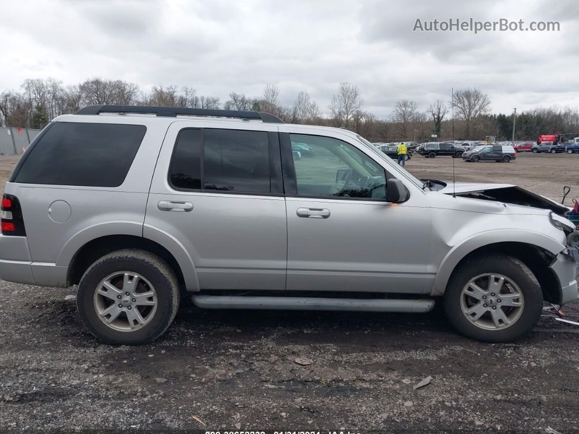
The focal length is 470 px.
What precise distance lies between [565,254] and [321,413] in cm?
258

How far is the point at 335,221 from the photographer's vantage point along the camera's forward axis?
12.9 ft

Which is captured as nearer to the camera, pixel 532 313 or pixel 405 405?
pixel 405 405

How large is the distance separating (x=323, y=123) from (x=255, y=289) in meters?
59.0

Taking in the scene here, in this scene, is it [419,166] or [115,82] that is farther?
[115,82]

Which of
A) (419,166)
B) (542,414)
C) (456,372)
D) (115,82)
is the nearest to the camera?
(542,414)

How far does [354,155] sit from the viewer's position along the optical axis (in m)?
4.16

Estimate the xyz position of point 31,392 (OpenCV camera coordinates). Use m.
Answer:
(-1.82, 1.24, 3.30)

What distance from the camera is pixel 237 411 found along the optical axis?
309cm

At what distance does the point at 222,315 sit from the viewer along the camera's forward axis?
4821 mm

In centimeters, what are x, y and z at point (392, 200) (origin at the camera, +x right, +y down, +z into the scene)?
(87, -14, 393)

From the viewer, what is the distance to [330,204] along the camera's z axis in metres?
3.97

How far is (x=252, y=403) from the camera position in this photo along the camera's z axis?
10.5 ft

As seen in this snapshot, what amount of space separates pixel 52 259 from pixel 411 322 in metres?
3.40

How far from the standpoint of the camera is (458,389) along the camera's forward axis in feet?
11.3

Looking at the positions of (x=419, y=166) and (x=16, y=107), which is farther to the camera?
(x=16, y=107)

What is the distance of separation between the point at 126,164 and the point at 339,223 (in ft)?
6.24

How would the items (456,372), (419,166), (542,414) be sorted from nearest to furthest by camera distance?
(542,414)
(456,372)
(419,166)

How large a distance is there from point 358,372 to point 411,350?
0.67 metres

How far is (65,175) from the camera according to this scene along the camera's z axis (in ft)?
13.0

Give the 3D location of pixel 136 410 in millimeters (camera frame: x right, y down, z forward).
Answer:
(-1013, 1284, 3096)

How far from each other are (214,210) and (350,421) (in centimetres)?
193

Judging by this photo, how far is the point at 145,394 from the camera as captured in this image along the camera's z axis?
3.30 metres
